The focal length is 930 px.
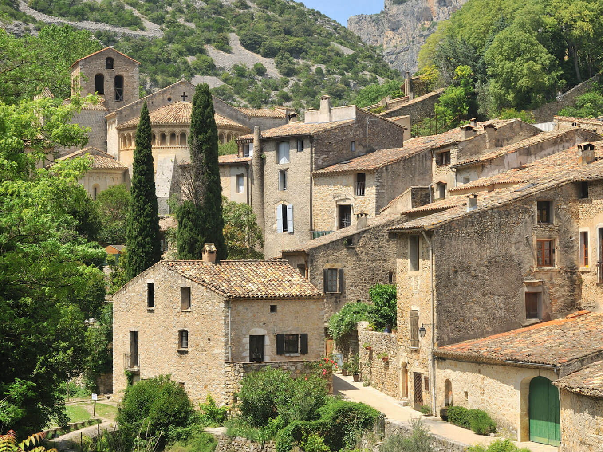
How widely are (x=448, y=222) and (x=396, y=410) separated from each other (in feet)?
24.1

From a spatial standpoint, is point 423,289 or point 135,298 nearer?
point 423,289

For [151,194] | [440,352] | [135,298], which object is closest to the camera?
[440,352]

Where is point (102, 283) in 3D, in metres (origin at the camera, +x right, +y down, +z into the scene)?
(-11.51, 3.34, 54.50)

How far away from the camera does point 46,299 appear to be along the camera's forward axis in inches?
1133

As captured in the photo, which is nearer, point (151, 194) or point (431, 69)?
point (151, 194)

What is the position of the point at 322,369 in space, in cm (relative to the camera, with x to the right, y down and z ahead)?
(85, 573, 3734)

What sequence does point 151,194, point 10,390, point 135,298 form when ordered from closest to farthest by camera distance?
point 10,390
point 135,298
point 151,194

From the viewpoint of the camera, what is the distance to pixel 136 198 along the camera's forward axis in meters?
49.9

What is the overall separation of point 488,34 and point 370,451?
5253 cm

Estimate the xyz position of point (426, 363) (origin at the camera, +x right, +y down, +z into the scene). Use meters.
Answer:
(4.66, 5.10, 34.62)

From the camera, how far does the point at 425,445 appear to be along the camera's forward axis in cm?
2872

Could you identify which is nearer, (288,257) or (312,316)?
(312,316)

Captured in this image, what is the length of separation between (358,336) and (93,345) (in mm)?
13661

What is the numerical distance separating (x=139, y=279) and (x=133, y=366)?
3924 mm

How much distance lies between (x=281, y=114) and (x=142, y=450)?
1962 inches

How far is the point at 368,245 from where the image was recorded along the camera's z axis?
4505 cm

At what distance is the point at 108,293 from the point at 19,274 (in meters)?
32.5

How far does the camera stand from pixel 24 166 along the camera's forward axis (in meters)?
24.1

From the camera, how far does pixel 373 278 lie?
45040 mm

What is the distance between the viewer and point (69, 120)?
25.6m

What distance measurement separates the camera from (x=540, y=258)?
117 ft

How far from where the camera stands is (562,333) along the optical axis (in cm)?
3214
